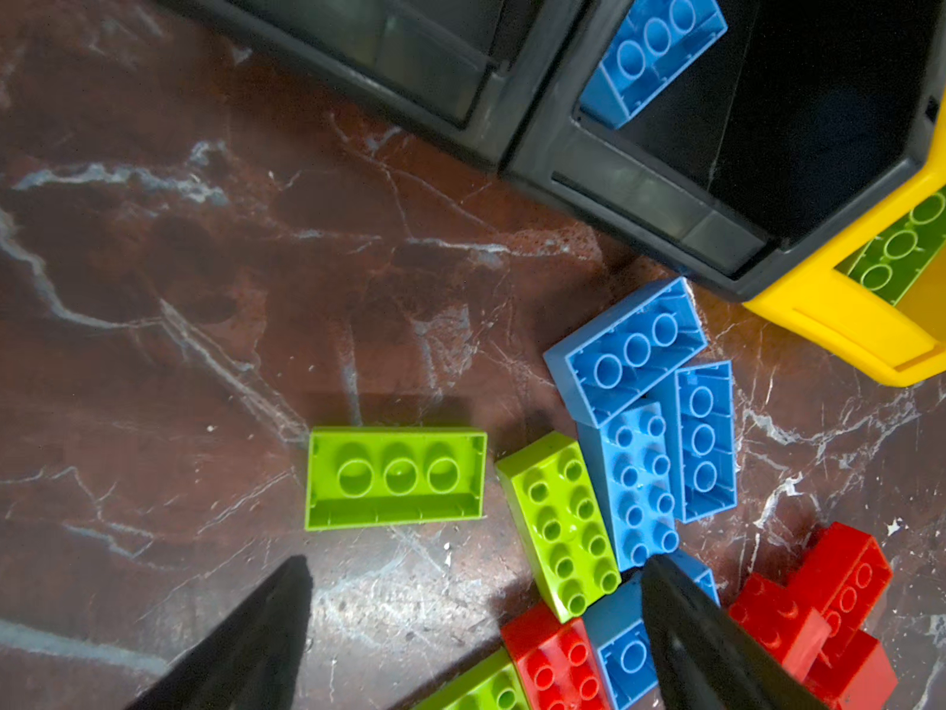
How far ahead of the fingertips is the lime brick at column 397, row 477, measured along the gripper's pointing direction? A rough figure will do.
0.05 meters
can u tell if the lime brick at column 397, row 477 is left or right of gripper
left
